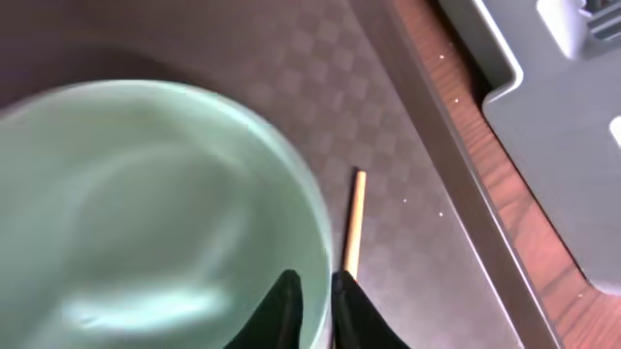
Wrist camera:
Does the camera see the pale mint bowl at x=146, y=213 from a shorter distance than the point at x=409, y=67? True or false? true
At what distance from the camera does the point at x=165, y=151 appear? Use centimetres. 13.7 centimetres
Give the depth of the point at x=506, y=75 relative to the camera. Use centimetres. 18.4 centimetres
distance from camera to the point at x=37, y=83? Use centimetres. 13.7 centimetres
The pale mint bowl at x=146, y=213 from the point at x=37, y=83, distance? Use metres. 0.076 metres
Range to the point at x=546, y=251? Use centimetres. 21.0 centimetres
